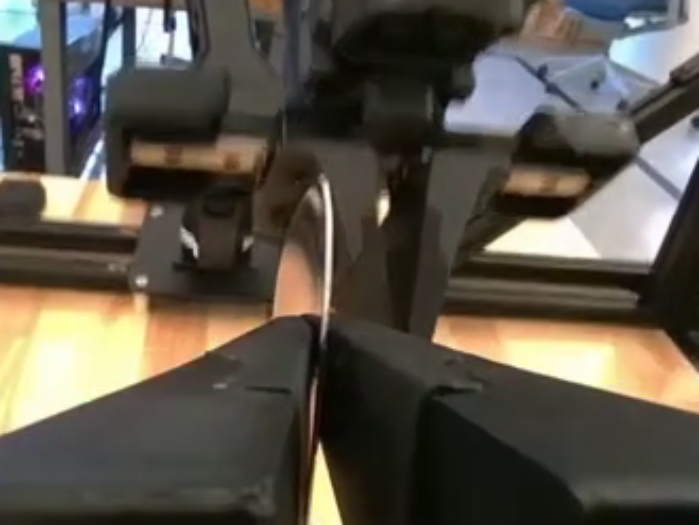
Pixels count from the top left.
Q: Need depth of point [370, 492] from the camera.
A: 2.8 inches
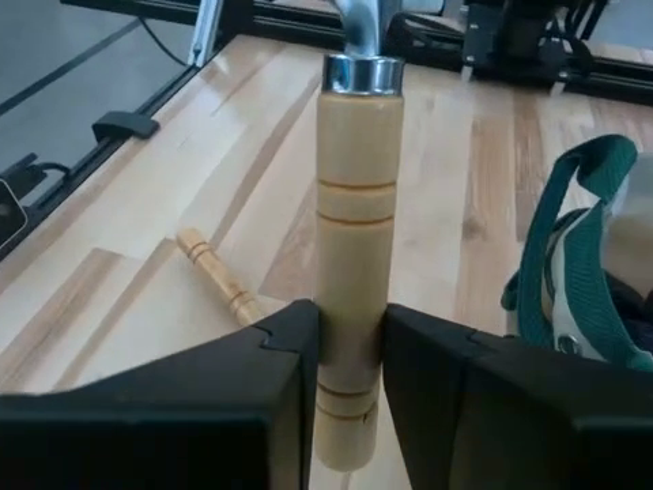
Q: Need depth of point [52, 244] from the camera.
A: 12.6 inches
